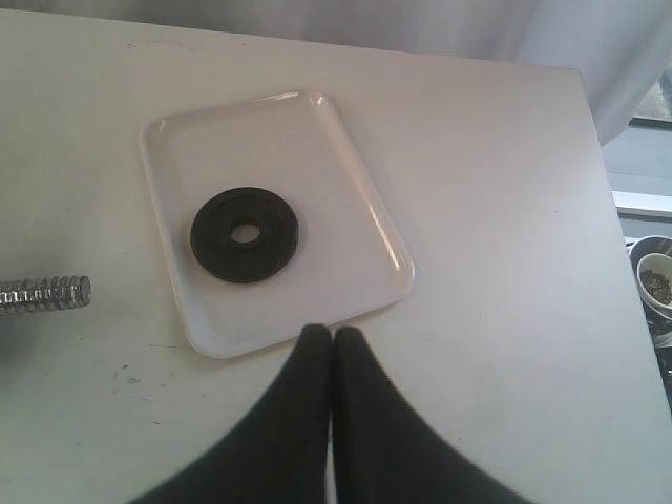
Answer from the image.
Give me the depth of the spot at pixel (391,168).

0.539m.

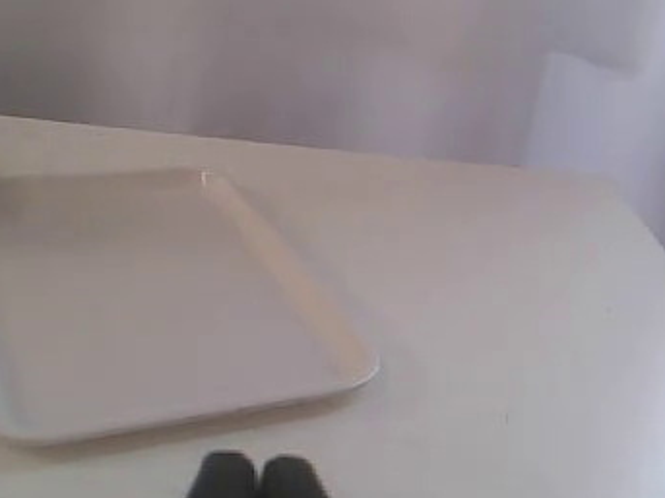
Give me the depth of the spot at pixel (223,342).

0.503m.

